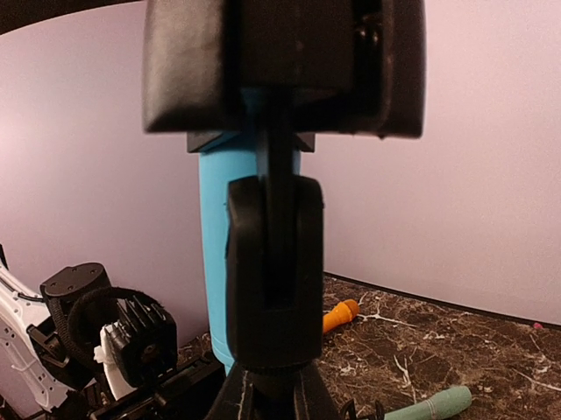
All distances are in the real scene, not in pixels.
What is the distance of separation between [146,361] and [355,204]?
24.76 inches

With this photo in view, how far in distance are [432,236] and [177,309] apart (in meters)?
0.661

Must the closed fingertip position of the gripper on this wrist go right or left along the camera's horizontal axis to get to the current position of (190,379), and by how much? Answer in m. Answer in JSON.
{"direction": "left", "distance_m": 0.056}

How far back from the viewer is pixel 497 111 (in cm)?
36.9

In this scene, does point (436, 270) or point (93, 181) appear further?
point (93, 181)

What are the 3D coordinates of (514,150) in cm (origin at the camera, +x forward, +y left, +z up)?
(36.8, -39.1, 9.8)

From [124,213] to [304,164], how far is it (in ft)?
1.569

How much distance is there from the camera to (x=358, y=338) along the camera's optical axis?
0.570 metres

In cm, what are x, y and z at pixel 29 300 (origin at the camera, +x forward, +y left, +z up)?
(25.9, 28.2, -10.4)

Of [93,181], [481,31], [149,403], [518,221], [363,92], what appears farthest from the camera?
[93,181]

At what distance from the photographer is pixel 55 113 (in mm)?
551

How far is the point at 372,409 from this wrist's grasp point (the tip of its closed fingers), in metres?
0.439

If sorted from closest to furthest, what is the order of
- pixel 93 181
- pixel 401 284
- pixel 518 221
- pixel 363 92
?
pixel 363 92 < pixel 518 221 < pixel 93 181 < pixel 401 284

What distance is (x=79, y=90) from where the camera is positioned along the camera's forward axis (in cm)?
58.0

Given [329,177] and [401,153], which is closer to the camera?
[401,153]

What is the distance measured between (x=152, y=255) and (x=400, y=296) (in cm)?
61.8

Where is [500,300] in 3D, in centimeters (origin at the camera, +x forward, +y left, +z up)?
(46.9, -46.3, -18.2)

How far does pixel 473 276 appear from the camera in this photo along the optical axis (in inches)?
20.04

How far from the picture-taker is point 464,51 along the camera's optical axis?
0.368 meters

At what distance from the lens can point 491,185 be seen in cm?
42.6

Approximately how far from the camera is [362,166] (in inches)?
25.31

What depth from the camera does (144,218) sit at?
706 mm

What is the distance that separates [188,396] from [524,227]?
1.806 feet

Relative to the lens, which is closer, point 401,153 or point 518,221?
point 518,221

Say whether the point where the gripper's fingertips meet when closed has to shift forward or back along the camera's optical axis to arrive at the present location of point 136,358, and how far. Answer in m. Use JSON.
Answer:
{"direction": "forward", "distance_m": 0.041}

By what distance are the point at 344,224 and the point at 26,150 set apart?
2.632 feet

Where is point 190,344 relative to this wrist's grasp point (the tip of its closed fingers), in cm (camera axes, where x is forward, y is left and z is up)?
(62.9, 21.7, -30.1)
